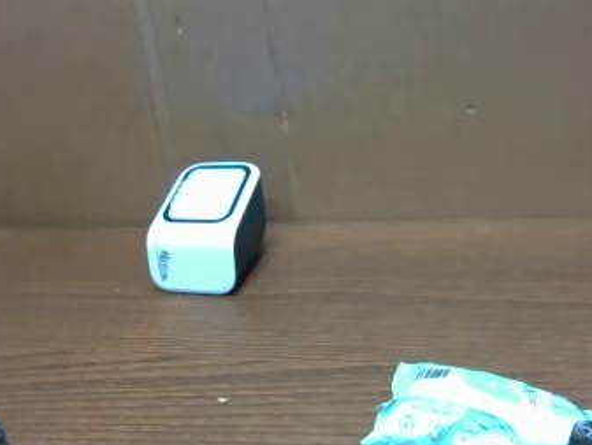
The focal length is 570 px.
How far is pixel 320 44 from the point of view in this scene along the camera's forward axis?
0.586 meters

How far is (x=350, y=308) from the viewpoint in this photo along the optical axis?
1.607ft

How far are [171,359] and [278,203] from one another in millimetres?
271

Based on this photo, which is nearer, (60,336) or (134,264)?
(60,336)

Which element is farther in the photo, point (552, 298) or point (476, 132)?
point (476, 132)

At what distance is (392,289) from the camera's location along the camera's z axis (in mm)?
510

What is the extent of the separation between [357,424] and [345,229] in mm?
306

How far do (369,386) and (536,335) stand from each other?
13.8 centimetres

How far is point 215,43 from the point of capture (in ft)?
1.999

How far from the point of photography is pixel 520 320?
0.449 meters

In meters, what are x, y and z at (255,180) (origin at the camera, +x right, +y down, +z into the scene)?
(-0.041, -0.041, 0.568)

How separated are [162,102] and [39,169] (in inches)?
8.06

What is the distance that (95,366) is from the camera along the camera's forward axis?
44.7 cm

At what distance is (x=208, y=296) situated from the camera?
0.535m

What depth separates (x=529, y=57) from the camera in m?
0.547

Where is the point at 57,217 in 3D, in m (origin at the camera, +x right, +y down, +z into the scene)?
(-0.319, -0.007, 0.751)

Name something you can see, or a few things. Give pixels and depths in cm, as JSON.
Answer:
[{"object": "mint-green packet", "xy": [473, 430], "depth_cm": 30.2}]

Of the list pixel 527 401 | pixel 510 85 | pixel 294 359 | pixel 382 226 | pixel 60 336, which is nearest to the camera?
pixel 527 401
